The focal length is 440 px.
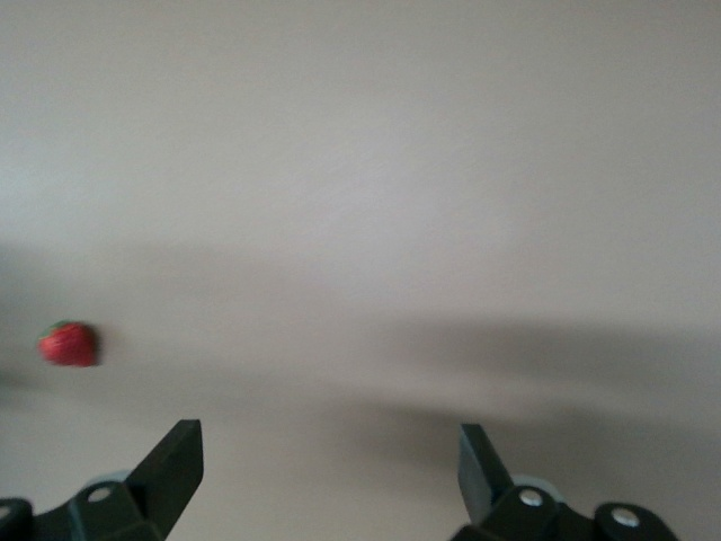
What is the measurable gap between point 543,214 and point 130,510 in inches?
9.54

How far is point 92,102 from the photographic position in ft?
1.077

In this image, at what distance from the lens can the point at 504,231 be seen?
26.3 centimetres

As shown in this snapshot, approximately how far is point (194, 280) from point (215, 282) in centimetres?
1.7

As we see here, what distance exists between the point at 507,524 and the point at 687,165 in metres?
0.237

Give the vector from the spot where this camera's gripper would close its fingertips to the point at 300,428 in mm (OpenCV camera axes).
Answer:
(-33, 48, 135)

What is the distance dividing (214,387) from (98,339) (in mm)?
105

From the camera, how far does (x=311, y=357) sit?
29.5 centimetres

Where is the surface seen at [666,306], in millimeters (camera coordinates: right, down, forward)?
(171, 19, 244)

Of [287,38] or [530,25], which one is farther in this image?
[287,38]

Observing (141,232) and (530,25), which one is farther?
(141,232)

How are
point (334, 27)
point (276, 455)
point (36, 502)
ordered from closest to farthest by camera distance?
point (334, 27) < point (276, 455) < point (36, 502)

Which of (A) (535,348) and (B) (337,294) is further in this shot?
(B) (337,294)

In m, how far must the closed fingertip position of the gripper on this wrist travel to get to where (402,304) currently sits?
0.127

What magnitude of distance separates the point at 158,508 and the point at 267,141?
236 millimetres

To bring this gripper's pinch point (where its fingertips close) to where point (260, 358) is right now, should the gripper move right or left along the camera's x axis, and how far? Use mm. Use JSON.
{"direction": "left", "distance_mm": 61}

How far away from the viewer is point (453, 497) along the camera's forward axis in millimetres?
276

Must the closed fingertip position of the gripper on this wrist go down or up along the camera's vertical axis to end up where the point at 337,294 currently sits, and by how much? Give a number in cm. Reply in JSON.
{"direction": "up", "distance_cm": 4.5}

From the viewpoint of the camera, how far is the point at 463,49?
26.5 centimetres

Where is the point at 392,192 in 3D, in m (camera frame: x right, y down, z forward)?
(0.019, -0.051, 0.278)

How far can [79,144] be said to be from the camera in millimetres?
333

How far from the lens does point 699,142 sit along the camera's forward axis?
23.8 cm

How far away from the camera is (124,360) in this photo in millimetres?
330

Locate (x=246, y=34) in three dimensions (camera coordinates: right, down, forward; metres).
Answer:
(-0.081, -0.164, 0.298)

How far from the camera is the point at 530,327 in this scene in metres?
0.262

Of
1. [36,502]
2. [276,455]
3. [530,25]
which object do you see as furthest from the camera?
[36,502]

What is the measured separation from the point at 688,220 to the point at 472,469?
20.6cm
